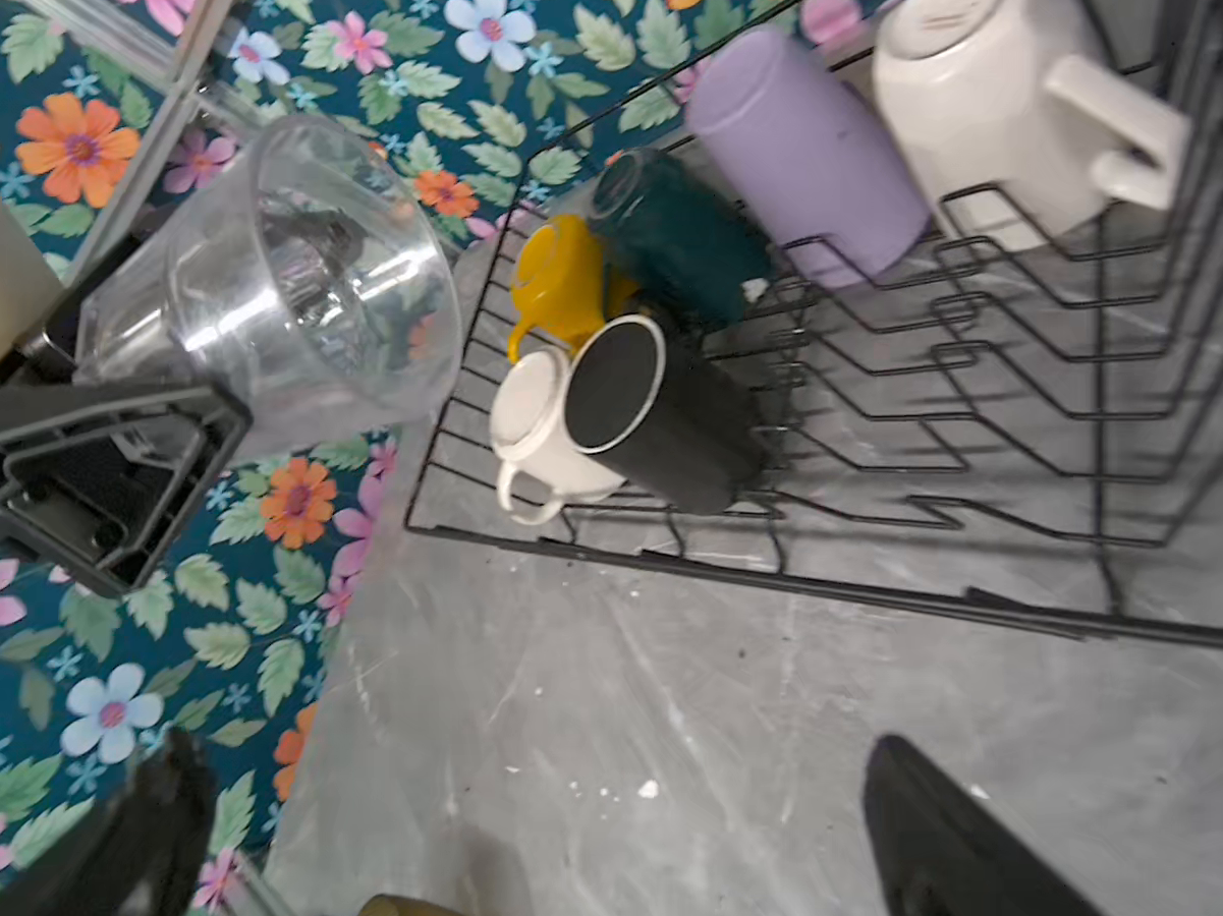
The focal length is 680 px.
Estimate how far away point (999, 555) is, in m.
0.313
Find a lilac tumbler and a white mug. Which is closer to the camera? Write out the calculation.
Lilac tumbler: pixel (807, 161), depth ~ 34.7 cm
White mug: pixel (532, 423), depth ~ 45.3 cm
Comparison: 34.7 < 45.3
Answer: lilac tumbler
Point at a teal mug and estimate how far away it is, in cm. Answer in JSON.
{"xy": [669, 232], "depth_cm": 41.9}
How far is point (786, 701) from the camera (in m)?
0.360
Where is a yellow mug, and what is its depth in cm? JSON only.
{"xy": [552, 286], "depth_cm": 48.9}
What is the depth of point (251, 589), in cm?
81.4
